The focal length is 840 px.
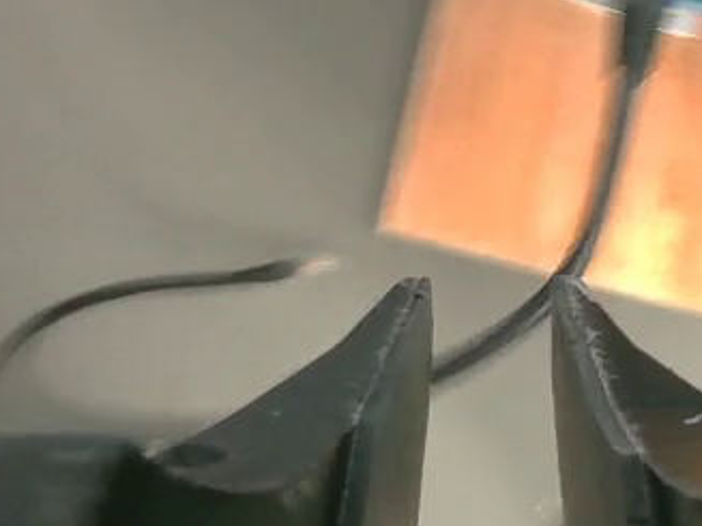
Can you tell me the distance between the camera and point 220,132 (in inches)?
18.36

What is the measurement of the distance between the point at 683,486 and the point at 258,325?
1.292 feet

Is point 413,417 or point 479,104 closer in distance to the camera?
point 413,417

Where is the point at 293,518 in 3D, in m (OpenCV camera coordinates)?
(-0.003, 0.016, 0.055)

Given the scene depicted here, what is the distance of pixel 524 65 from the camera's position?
0.486 m

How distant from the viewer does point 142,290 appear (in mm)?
447

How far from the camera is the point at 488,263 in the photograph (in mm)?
471

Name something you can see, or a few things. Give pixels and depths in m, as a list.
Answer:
- plug (636,1): 0.202 m

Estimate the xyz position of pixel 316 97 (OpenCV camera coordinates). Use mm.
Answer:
(-19, -93, 476)

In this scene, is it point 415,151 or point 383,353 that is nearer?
point 383,353

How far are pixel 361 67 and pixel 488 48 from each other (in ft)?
0.250

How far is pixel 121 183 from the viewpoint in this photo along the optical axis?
0.455 metres

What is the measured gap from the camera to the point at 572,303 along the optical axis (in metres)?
0.126

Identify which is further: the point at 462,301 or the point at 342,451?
the point at 462,301

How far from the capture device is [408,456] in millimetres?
116

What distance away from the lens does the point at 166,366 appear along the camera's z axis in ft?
1.450

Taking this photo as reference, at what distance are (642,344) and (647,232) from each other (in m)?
0.065

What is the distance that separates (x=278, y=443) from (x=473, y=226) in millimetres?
393
